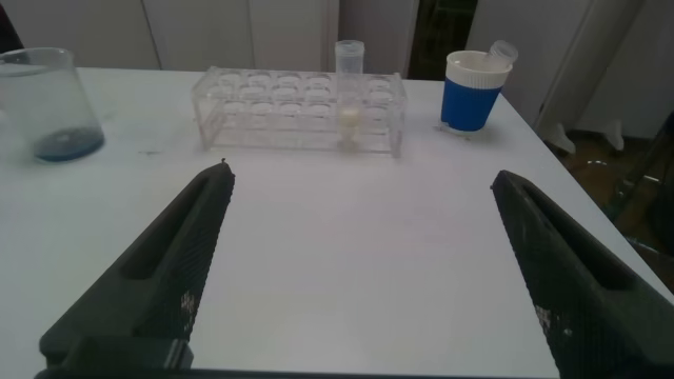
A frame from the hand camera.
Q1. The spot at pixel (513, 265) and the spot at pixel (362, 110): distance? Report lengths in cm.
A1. ~21.9 centimeters

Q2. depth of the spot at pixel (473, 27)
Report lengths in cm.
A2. Somewhere near 141.5 centimeters.

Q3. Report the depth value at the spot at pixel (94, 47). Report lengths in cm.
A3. Maybe 123.8 centimeters.

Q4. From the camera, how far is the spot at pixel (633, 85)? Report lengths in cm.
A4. Estimated at 166.6 centimeters.

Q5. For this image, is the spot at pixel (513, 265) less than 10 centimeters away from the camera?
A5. No.

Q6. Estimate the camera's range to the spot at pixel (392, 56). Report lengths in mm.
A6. About 1210 millimeters.

